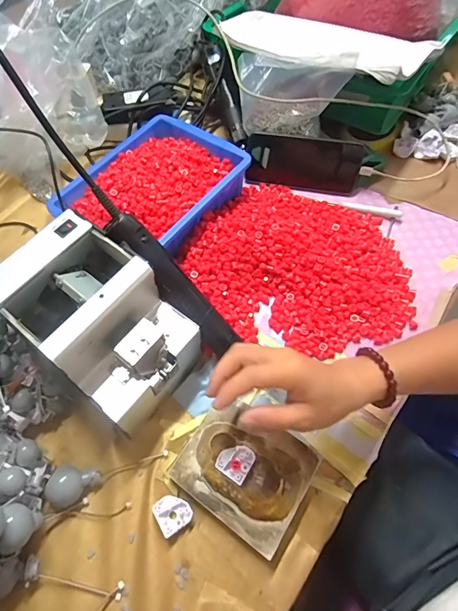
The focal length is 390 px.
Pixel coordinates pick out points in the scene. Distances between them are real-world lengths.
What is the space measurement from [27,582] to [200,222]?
0.423 m

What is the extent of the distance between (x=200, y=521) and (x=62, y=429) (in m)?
0.175

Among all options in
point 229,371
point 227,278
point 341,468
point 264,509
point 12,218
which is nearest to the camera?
point 229,371

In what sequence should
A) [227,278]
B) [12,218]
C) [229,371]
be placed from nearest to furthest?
[229,371]
[227,278]
[12,218]

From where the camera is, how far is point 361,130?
2.104 feet

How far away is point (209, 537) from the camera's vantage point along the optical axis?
1.285 feet

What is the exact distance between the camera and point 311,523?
40.5 cm

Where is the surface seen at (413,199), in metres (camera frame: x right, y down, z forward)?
(0.271, -0.163, 0.605)

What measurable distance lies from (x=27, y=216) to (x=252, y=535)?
1.737 feet

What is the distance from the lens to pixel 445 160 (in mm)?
647

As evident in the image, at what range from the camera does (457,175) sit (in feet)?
2.091

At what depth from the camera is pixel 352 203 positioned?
1.945 feet

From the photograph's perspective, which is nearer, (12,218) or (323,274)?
(323,274)

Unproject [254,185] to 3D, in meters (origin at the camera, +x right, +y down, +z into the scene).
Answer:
(0.036, -0.191, 0.605)

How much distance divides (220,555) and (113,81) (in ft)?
2.570

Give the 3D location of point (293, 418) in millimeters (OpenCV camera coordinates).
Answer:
(48, 87, 325)

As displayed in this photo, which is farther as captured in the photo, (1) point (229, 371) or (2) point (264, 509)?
(2) point (264, 509)

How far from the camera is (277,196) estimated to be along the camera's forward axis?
588 mm

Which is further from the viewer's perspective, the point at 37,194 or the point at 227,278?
the point at 37,194

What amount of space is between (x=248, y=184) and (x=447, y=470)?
0.464 m

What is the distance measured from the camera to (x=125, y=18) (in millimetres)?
726

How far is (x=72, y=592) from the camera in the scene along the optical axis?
14.31 inches

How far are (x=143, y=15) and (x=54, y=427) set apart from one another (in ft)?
2.463
